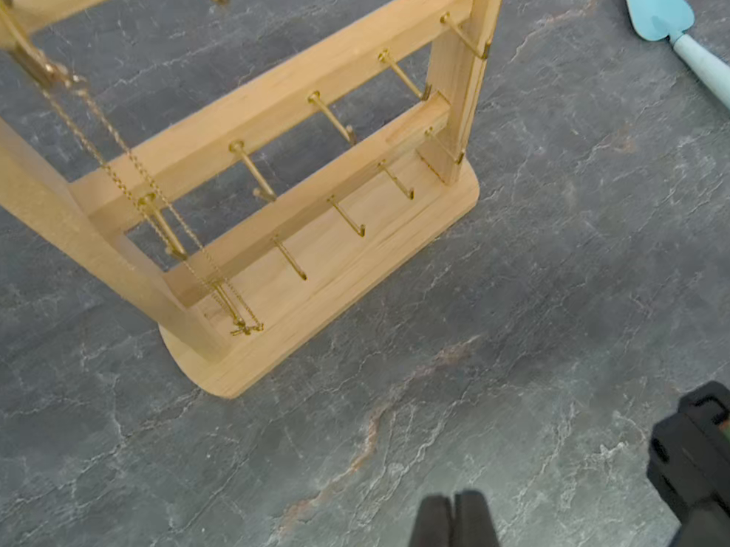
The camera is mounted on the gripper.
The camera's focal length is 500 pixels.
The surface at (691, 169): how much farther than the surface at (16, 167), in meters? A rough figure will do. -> 0.24 meters
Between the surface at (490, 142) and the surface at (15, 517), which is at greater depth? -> the surface at (490, 142)
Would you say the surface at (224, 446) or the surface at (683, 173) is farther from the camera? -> the surface at (683, 173)
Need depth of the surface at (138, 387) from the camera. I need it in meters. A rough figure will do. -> 0.36 meters
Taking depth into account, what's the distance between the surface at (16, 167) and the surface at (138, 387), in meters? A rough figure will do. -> 0.23 meters
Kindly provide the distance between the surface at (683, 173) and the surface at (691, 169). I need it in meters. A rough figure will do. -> 0.01 meters
